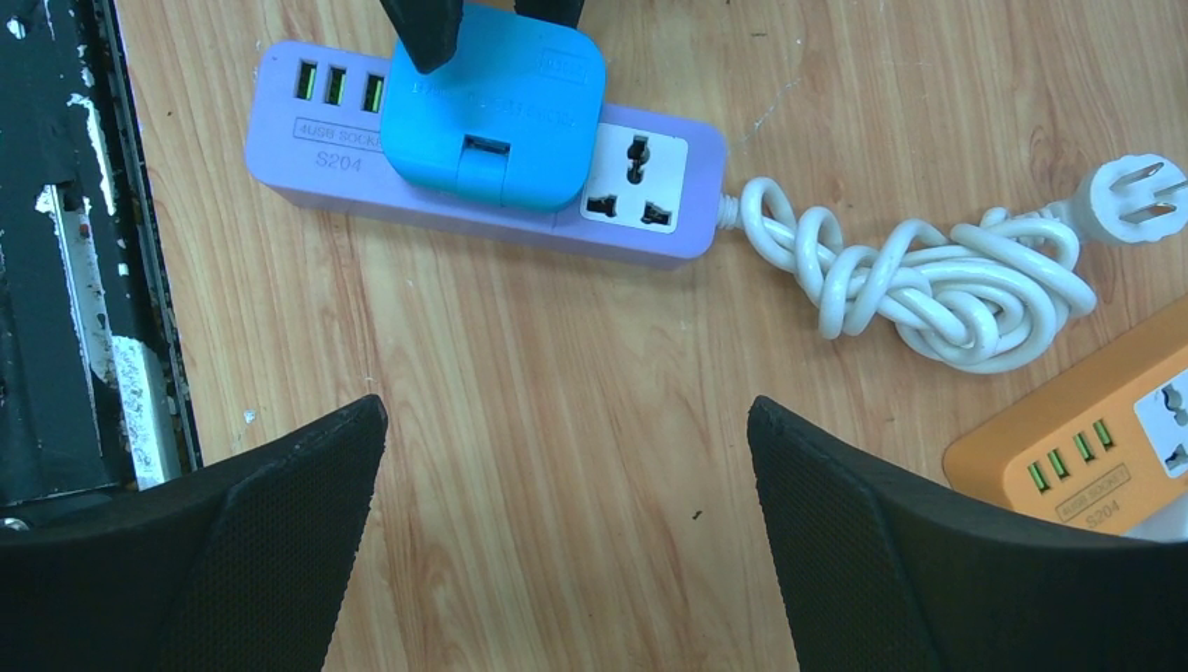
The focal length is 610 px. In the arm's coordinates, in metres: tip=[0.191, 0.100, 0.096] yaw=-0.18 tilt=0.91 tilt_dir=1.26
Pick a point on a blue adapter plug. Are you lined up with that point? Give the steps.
Blue adapter plug: pixel (488, 122)
Going straight down, the gripper lands at: (539, 390)
Offset right in the image ≈ -0.020 m
Offset up in the image ≈ 0.086 m
Image right, in the arm's axes = (cos(yaw), sin(yaw)) = (cos(-0.18), sin(-0.18)) = (0.984, -0.179)
Image up, in the arm's axes = (-sin(yaw), cos(yaw)) = (0.179, 0.984)
Move = offset right * image right + offset up * image up = -0.020 * (0.984, -0.179) + 0.086 * (0.179, 0.984) = (-0.004, 0.088) m
New position = tip + move = (0.191, 0.100) + (-0.004, 0.088) = (0.187, 0.188) m
Distance to move = sqrt((-0.004)^2 + 0.088^2) = 0.088 m
Lined up (within 0.02 m)? 0.088 >= 0.02, so no
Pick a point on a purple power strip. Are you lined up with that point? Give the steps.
Purple power strip: pixel (315, 154)
Going straight down, the gripper lands at: (539, 390)
Offset right in the image ≈ -0.075 m
Offset up in the image ≈ 0.079 m
Image right, in the arm's axes = (cos(yaw), sin(yaw)) = (cos(-0.18), sin(-0.18)) = (0.984, -0.179)
Image up, in the arm's axes = (-sin(yaw), cos(yaw)) = (0.179, 0.984)
Move = offset right * image right + offset up * image up = -0.075 * (0.984, -0.179) + 0.079 * (0.179, 0.984) = (-0.060, 0.091) m
New position = tip + move = (0.191, 0.100) + (-0.060, 0.091) = (0.131, 0.191) m
Distance to move = sqrt((-0.060)^2 + 0.091^2) = 0.109 m
Lined up (within 0.02 m)? 0.109 >= 0.02, so no
